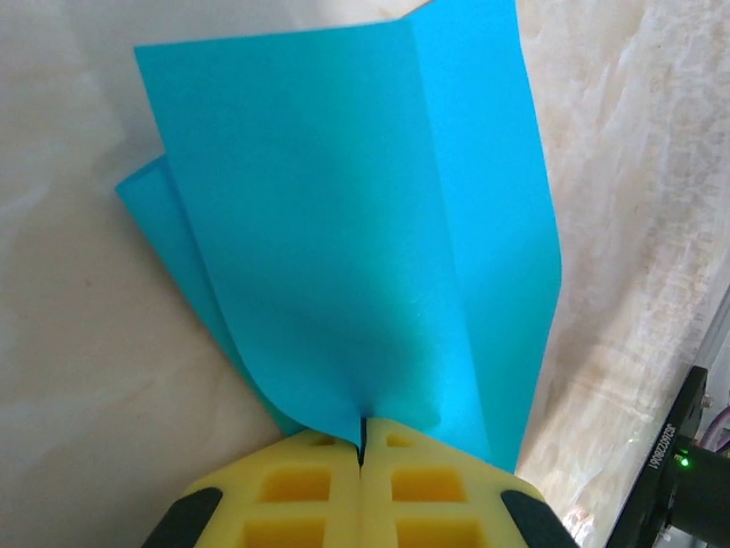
<question>Which one's nearer, the paper at (342, 228) or the spot at (707, 505)?</question>
<answer>the paper at (342, 228)</answer>
<question>How much distance lies between the paper at (342, 228) and the spot at (707, 505), point to point?</question>
<answer>roughly 14.5 in</answer>
<question>Depth of the spot at (716, 379) from the viewer?</question>
<answer>roughly 18.9 in</answer>
<question>I want to know how far the spot at (155, 320) is from the spot at (702, 384).</question>
<answer>roughly 17.9 in</answer>
